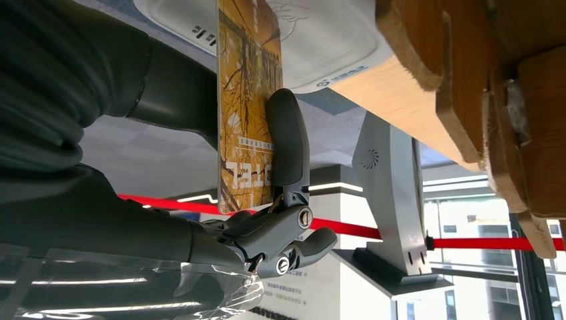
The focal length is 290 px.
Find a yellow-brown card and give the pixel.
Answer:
(243, 99)

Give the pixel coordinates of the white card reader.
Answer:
(313, 47)

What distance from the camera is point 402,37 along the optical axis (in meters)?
0.057

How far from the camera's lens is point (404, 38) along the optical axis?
0.185 feet
